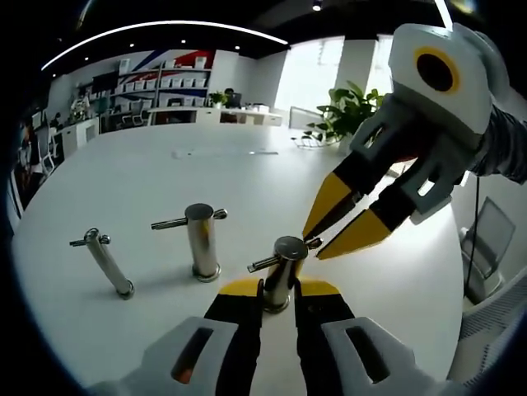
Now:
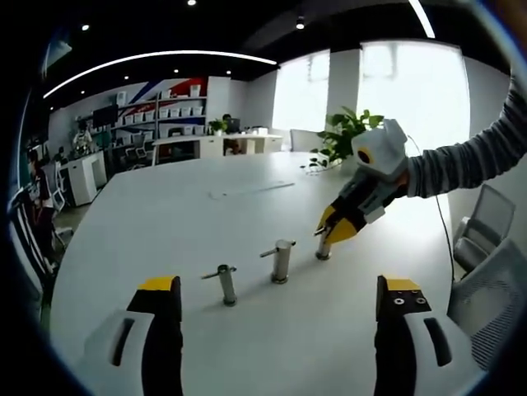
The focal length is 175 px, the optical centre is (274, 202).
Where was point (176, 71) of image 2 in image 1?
[183, 41]
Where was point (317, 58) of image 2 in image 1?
[330, 44]
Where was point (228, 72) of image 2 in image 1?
[237, 47]
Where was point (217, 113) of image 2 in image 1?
[220, 87]
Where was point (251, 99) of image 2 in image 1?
[257, 77]
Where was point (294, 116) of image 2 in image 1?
[298, 97]
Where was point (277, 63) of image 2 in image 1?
[288, 44]
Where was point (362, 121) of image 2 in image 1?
[369, 101]
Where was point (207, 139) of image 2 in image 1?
[205, 110]
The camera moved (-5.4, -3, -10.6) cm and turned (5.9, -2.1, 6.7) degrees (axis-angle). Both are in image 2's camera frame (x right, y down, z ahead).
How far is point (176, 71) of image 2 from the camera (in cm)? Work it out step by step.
In image 1: (183, 41)
Lens distortion: too large to triangulate
Depth by eye ≈ 350.2 cm
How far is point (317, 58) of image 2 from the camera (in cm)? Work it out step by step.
In image 1: (330, 44)
Lens distortion: too large to triangulate
Depth by eye ≈ 271.9 cm
